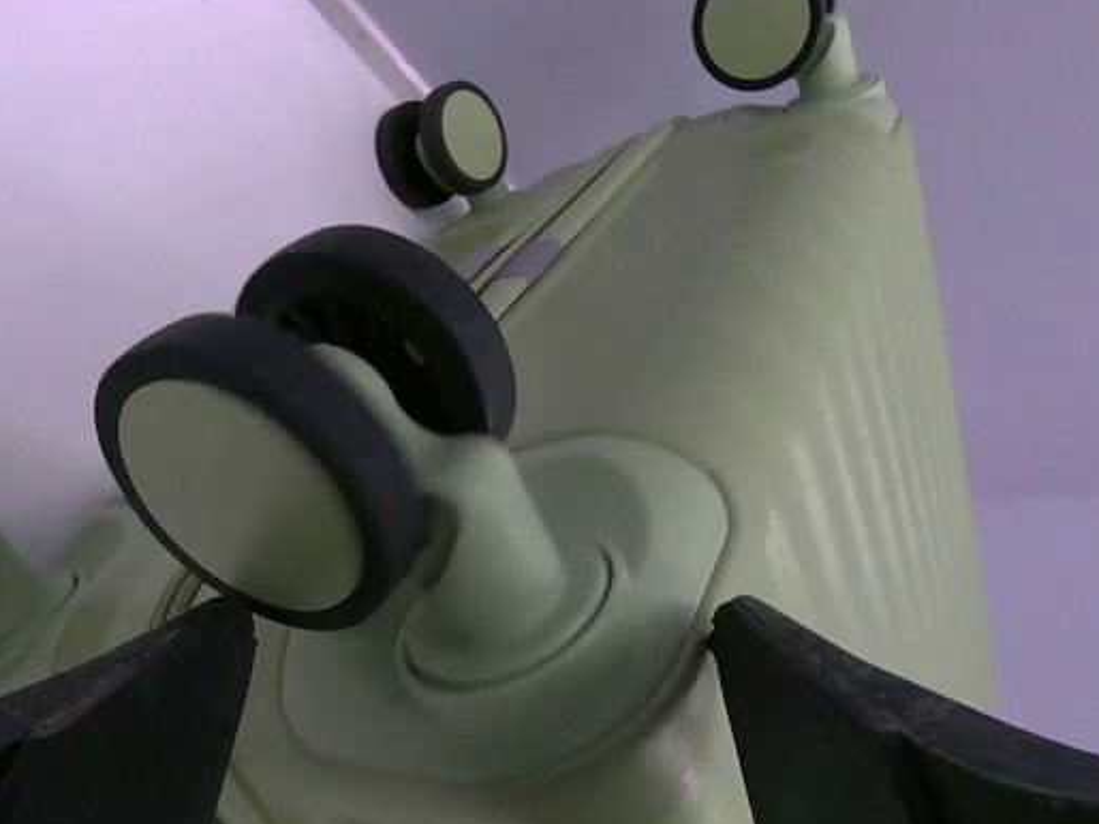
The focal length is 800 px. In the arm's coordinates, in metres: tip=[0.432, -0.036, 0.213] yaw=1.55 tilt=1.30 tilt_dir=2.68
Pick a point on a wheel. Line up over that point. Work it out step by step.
Wheel: at (249, 459)
Going straight down, the gripper lands at: (471, 599)
Offset right in the picture ≈ -0.049 m
Offset up in the picture ≈ 0.018 m
Picture right, in the arm's axes = (cos(yaw), sin(yaw)) = (cos(1.55), sin(1.55)) = (0.021, 1.000)
Picture up, in the arm's axes = (-sin(yaw), cos(yaw)) = (-1.000, 0.021)
Move = offset right × picture right + offset up × picture up = -0.049 × (0.021, 1.000) + 0.018 × (-1.000, 0.021) = (-0.019, -0.049) m
Goal = tip + move = (0.432, -0.036) + (-0.019, -0.049) = (0.413, -0.085) m
Distance to move = √((-0.019)² + (-0.049)²) = 0.053 m
Already lined up (within 0.02 m)? 0.053 ≥ 0.02, so no
